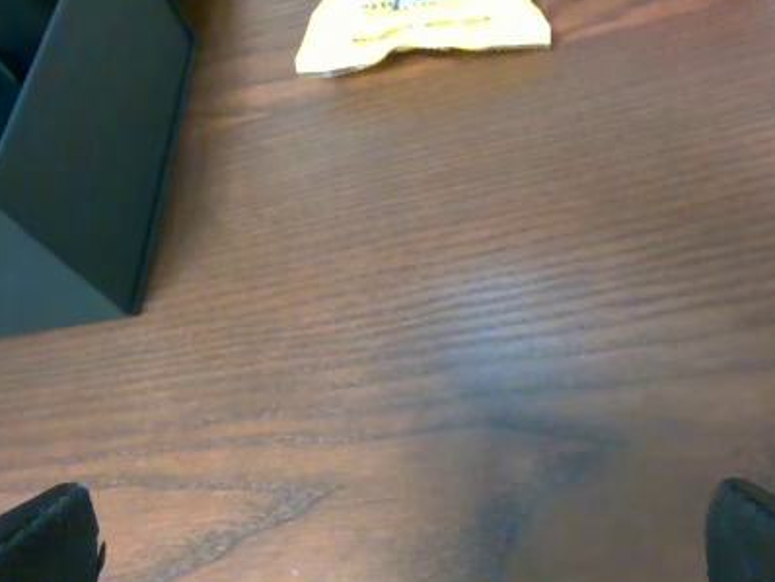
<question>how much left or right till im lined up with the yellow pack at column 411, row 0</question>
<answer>right: 0.3 inches</answer>
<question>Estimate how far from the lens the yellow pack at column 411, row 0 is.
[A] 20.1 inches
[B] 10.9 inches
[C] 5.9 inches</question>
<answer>[B] 10.9 inches</answer>
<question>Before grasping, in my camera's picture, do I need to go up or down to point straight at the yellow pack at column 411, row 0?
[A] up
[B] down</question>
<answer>[A] up</answer>
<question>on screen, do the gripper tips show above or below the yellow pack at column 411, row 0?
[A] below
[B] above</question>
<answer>[A] below</answer>
